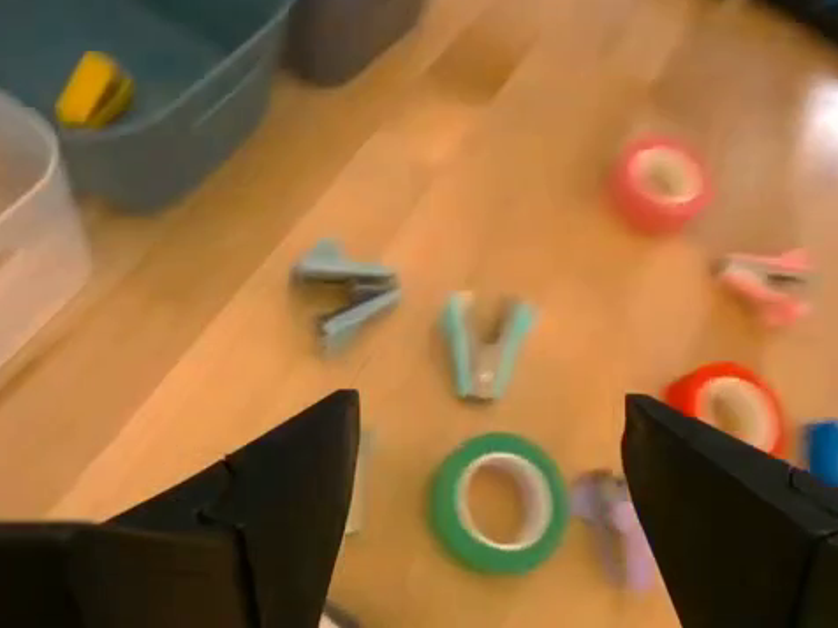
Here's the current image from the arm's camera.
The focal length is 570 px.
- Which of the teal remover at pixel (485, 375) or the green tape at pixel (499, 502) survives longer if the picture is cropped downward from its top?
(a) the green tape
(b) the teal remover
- a
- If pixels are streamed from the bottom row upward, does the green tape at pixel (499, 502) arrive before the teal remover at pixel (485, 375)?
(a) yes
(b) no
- a
